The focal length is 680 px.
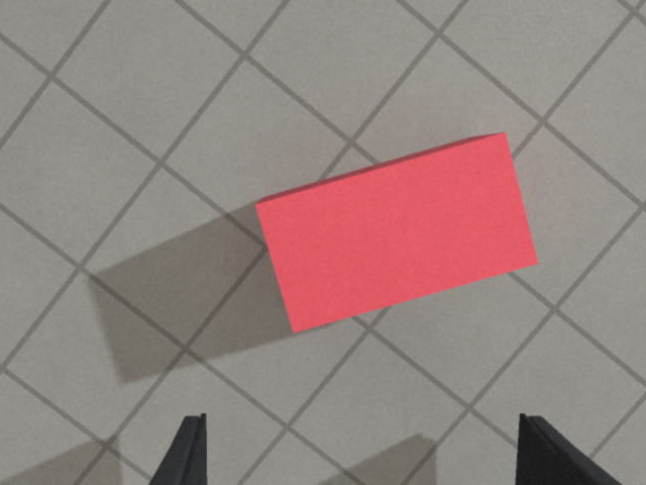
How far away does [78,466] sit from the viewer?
0.483 ft

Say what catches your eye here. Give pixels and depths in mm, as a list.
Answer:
- block (397, 230): 119 mm

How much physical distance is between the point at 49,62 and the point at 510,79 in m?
0.094

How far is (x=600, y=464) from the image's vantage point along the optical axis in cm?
15.1

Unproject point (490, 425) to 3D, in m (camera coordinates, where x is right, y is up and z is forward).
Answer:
(0.037, -0.040, 0.149)

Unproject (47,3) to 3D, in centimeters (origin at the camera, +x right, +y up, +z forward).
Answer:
(-5.6, 4.8, 13.5)

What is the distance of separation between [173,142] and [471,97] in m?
0.062

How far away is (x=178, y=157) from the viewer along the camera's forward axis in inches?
5.50

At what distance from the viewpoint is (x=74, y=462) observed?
0.482 feet

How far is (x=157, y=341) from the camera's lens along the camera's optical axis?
14.4cm

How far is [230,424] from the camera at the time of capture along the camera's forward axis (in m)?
0.147

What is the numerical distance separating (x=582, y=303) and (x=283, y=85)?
7.9 centimetres

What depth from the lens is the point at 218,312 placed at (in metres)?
0.144

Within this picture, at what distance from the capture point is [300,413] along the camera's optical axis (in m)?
0.147

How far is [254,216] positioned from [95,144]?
3.6 centimetres
